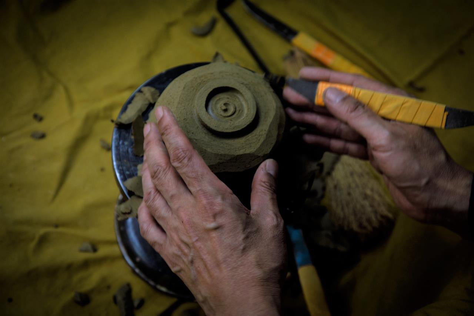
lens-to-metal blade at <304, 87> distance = 41.8 centimetres
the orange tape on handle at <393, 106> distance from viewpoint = 38.3 centimetres
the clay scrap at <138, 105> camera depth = 42.3 centimetres
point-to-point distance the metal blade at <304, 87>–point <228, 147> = 10.6 centimetres
